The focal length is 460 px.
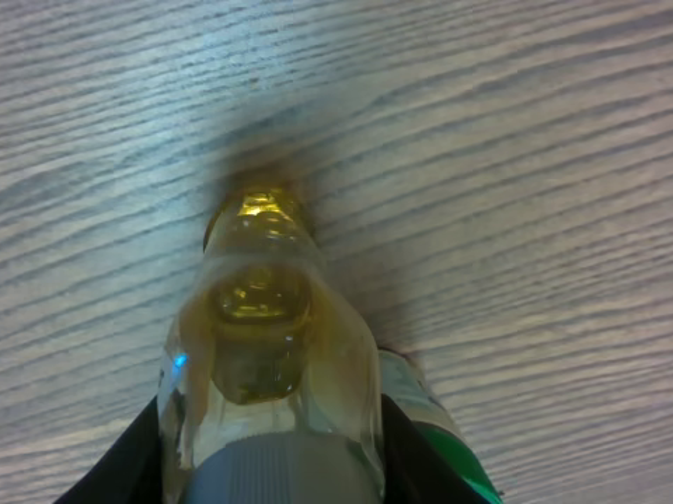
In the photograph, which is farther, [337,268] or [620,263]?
[620,263]

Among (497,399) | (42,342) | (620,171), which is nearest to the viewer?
(42,342)

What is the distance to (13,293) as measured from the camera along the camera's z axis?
0.593 feet

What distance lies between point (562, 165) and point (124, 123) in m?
0.185

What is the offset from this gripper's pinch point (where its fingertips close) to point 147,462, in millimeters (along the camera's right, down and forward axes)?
(-20, 0, -24)

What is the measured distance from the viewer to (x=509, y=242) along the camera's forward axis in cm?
21.3

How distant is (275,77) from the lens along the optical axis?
0.176 m

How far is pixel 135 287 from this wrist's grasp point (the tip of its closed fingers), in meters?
0.124

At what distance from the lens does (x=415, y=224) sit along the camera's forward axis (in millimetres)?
203

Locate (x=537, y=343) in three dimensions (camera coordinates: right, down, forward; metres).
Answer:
(0.097, 0.045, 0.231)

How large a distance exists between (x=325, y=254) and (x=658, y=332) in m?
0.172

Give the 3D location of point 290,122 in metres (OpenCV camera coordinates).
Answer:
(-0.019, -0.052, 0.182)

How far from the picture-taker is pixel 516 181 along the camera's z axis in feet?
0.675

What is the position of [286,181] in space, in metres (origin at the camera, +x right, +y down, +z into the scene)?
(-0.021, -0.029, 0.188)

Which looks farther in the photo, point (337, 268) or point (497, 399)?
point (497, 399)

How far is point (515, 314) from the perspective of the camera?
0.735 ft

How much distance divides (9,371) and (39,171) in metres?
0.093

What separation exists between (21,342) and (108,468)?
166 millimetres

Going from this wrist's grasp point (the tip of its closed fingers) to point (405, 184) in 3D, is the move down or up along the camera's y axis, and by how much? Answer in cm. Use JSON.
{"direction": "up", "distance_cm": 6.3}

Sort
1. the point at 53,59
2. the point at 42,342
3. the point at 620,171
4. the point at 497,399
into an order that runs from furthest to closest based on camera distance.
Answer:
the point at 497,399 → the point at 620,171 → the point at 42,342 → the point at 53,59

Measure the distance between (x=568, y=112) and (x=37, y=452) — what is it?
0.286m

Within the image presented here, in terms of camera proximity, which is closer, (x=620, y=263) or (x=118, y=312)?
(x=118, y=312)

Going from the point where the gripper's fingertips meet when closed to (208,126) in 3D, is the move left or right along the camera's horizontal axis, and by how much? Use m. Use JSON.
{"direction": "left", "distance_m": 0.041}

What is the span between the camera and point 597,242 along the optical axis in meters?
0.221

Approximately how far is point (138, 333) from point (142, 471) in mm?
139

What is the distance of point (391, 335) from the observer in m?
0.216

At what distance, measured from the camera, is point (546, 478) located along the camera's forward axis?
255 millimetres
